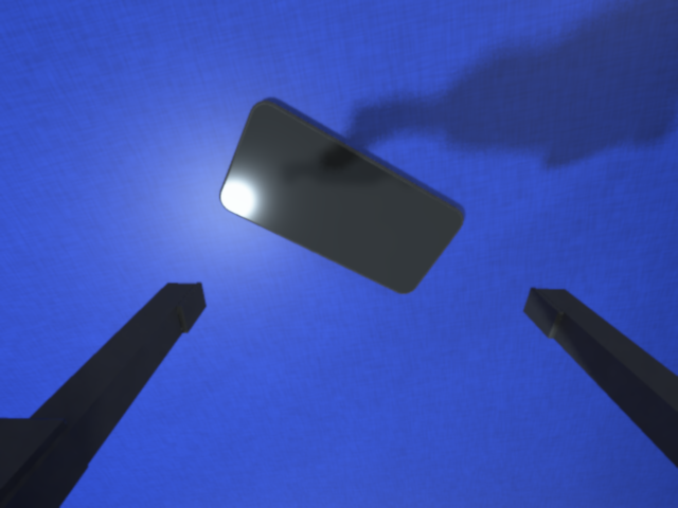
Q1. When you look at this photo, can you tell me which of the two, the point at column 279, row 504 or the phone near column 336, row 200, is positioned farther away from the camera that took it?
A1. the point at column 279, row 504

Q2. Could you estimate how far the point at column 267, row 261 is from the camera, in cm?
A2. 22.3 cm

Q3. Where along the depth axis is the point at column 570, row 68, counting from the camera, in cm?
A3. 17.2 cm

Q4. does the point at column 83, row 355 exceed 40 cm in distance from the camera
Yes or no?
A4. no

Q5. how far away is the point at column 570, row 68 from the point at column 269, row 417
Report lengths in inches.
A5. 13.9 in

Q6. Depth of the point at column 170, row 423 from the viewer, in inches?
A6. 11.7 in

